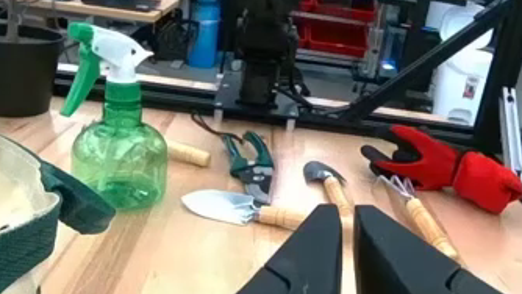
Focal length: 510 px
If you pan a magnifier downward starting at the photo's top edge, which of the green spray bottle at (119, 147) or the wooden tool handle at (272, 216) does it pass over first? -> the green spray bottle
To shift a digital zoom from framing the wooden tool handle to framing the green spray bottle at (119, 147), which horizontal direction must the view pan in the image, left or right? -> left
